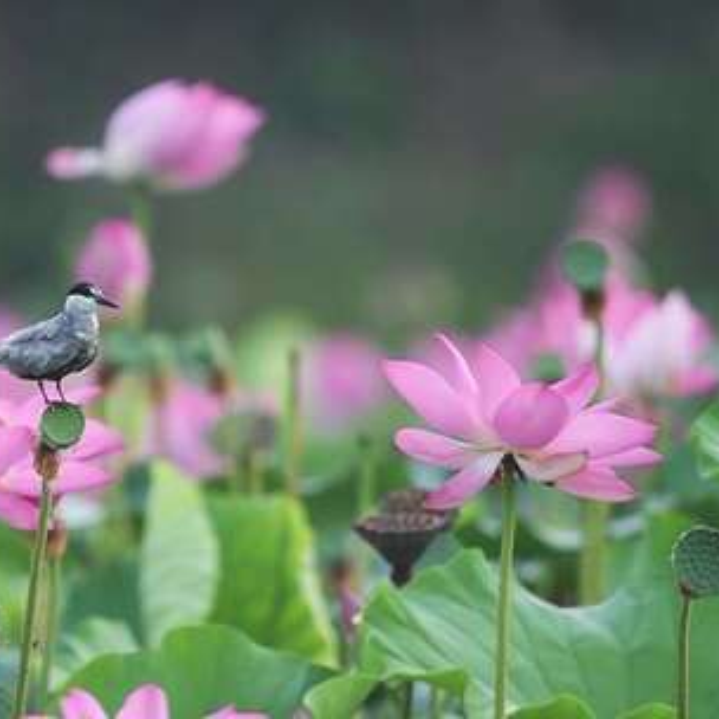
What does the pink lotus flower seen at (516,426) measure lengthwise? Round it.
1 ft

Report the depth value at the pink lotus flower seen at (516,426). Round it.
11 ft

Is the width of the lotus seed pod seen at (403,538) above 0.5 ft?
No

